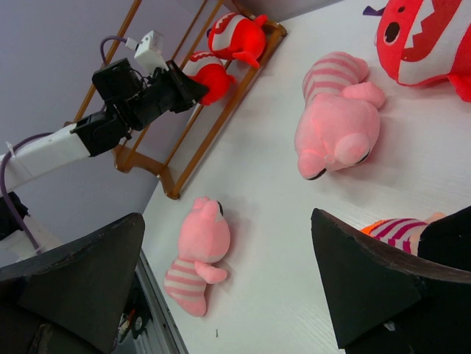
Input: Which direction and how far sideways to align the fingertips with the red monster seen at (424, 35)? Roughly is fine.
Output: right 19 centimeters
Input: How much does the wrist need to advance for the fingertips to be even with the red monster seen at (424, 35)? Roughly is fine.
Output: 21 centimeters
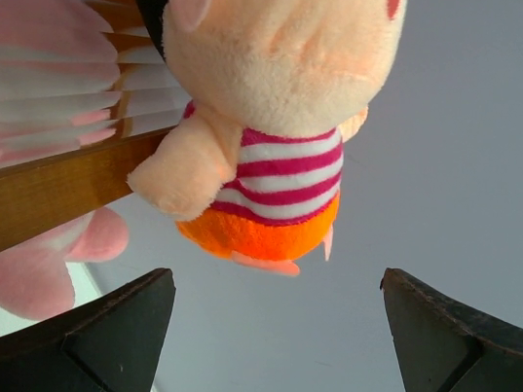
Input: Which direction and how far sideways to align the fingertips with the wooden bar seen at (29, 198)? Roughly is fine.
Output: left 8 centimeters
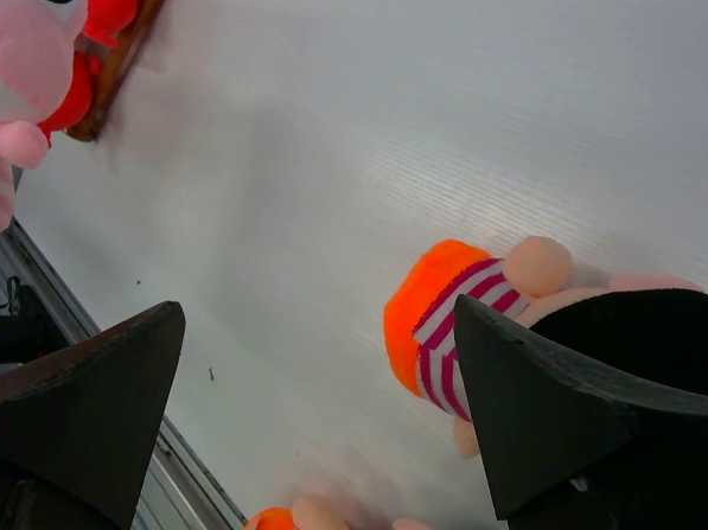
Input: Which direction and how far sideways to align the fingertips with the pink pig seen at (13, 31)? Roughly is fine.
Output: left 18 centimeters
